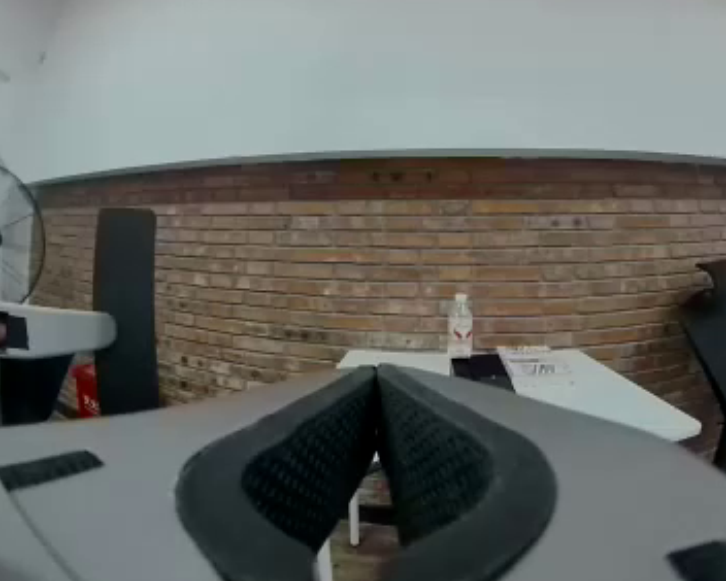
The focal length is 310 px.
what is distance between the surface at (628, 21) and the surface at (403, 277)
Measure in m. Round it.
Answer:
1.36 meters
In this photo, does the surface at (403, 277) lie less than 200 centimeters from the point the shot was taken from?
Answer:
yep
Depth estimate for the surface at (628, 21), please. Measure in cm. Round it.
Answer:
67 centimeters
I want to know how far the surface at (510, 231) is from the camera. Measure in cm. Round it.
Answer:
100 centimeters
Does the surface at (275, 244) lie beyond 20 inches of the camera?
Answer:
yep
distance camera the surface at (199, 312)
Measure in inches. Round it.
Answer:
49 inches
